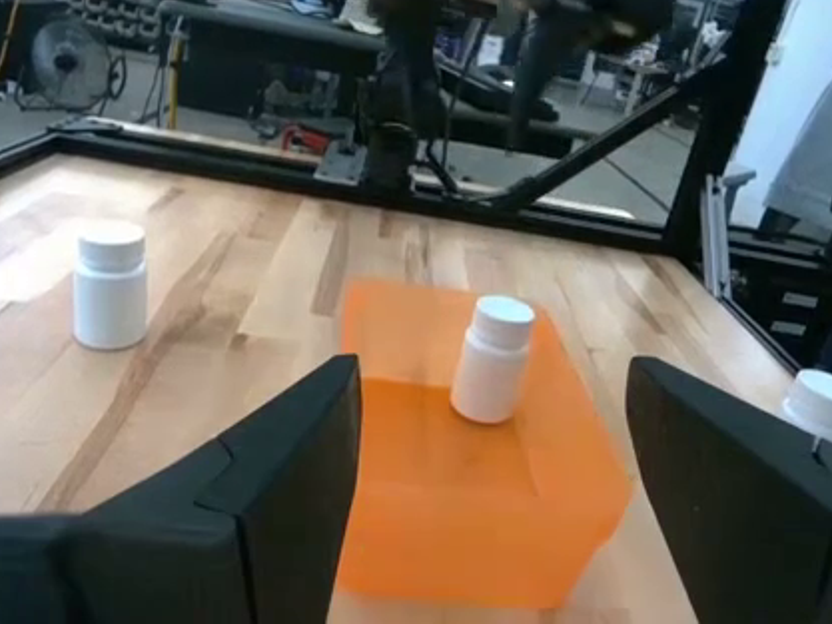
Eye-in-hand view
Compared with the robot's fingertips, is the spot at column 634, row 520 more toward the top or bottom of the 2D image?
The spot at column 634, row 520 is closer to the bottom edge than the robot's fingertips.

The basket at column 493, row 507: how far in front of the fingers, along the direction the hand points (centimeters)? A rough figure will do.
The basket at column 493, row 507: 10 centimeters.

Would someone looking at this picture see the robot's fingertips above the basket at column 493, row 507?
Yes.

